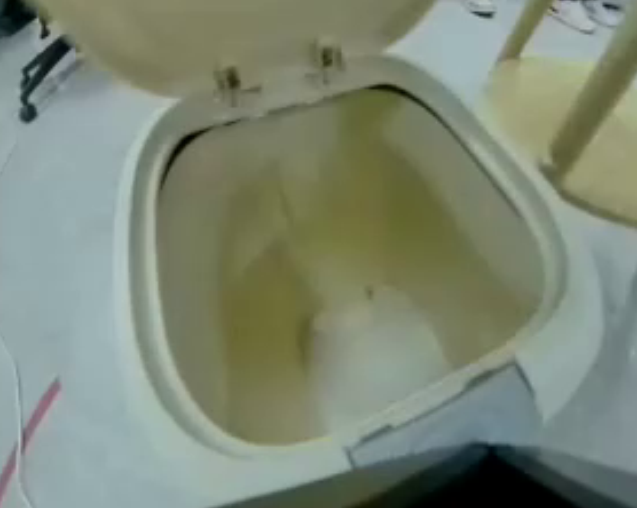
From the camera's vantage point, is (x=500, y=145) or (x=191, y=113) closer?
(x=500, y=145)

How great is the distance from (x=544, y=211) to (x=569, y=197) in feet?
0.63

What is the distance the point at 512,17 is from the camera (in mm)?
1223

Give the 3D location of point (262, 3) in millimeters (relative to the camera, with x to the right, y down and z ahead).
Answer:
(-45, -148, 201)

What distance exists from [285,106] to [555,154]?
230 mm

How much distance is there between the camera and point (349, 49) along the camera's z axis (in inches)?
9.31

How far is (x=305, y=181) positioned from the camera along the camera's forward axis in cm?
31.5

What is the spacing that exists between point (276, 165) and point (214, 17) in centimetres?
11.8

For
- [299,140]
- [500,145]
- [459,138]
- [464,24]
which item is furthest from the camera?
[464,24]

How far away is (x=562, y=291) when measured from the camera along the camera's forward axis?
0.14 metres

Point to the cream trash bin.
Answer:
(551, 268)

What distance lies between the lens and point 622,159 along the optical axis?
29.7cm

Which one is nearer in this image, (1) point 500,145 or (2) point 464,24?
(1) point 500,145

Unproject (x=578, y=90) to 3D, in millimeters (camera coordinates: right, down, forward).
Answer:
(352, -258, 384)

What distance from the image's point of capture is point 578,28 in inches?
46.63

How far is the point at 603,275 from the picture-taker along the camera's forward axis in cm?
48.5

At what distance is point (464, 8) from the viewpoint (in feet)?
4.20

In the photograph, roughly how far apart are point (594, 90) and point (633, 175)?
16.6 centimetres
